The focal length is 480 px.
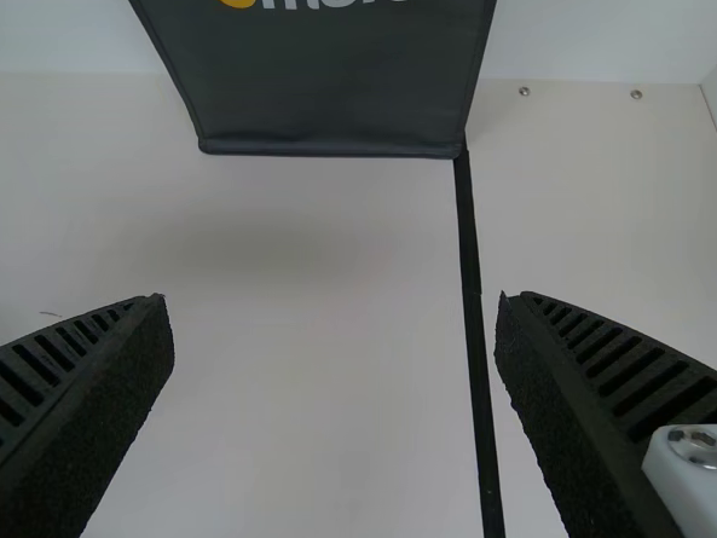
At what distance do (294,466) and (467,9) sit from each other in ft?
1.334

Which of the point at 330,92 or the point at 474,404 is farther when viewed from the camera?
the point at 330,92

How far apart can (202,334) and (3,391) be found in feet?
1.277

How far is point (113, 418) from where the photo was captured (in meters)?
0.087

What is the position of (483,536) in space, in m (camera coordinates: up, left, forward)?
(-0.217, -0.101, 0.376)

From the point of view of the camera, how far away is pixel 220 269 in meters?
0.483

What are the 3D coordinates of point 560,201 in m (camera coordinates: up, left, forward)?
(0.074, -0.221, 0.515)

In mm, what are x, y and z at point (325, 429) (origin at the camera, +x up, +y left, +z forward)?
(-141, 28, 414)

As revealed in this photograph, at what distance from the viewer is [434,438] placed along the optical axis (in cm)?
41.0

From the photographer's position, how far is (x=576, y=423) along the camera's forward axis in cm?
7.4

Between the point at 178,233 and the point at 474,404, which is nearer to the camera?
the point at 474,404

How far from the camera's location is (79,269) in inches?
19.09

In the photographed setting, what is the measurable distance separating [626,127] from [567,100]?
7.6 cm

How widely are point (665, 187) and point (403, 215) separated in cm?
29.8

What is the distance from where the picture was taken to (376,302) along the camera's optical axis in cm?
46.6

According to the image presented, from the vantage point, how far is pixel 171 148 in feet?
1.807

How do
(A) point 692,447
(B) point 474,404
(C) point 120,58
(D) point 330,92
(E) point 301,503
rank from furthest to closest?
1. (C) point 120,58
2. (D) point 330,92
3. (B) point 474,404
4. (E) point 301,503
5. (A) point 692,447

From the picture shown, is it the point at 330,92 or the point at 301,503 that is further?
the point at 330,92

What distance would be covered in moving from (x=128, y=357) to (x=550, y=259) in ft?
1.512

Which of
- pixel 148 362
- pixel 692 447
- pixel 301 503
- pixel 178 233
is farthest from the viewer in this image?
pixel 178 233

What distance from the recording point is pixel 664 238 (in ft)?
1.621

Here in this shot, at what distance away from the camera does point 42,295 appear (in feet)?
1.551

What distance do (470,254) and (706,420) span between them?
42.4cm
